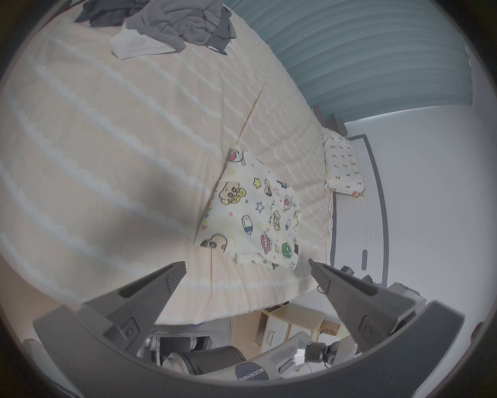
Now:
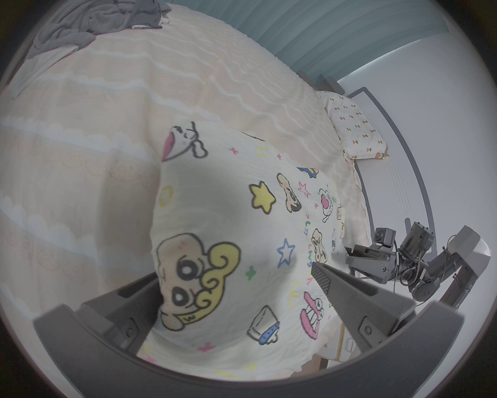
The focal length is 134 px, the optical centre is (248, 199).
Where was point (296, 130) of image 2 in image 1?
[287, 159]
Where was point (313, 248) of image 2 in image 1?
[273, 217]
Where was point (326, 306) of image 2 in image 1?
[274, 249]
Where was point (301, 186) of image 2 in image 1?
[275, 189]
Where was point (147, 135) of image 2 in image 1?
[220, 146]
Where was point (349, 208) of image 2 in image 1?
[310, 221]
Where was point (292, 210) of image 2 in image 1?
[266, 193]
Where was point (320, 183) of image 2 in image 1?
[287, 192]
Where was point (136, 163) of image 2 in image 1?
[216, 157]
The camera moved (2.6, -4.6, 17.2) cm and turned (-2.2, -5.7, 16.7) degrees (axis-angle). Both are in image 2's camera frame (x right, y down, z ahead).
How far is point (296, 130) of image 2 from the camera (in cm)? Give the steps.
In image 1: (287, 159)
Lens distortion: too large to triangulate
Depth ~ 28.0 cm
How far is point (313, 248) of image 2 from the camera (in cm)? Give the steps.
In image 1: (273, 217)
Lens distortion: too large to triangulate
Depth ~ 13.8 cm
